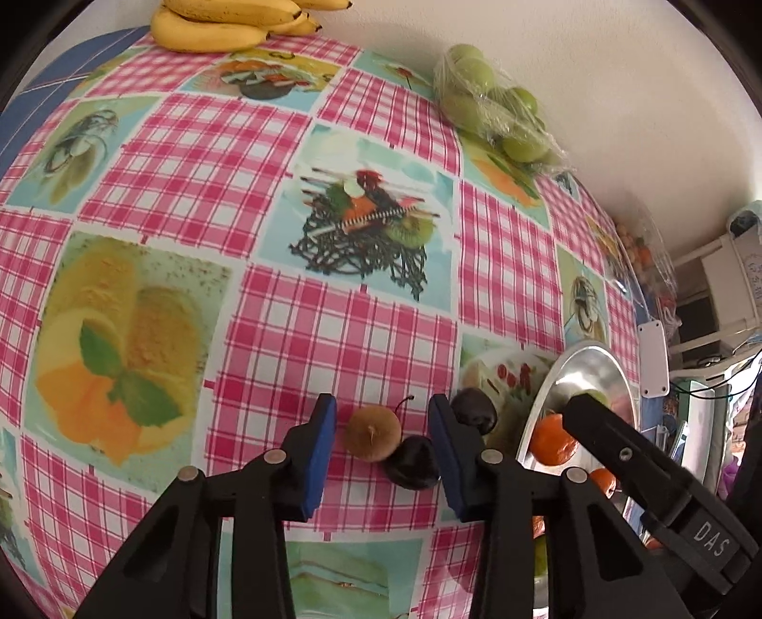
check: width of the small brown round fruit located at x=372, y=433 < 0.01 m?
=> no
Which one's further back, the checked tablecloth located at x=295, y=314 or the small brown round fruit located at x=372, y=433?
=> checked tablecloth
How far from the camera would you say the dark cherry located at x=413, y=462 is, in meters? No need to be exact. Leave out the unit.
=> 0.12
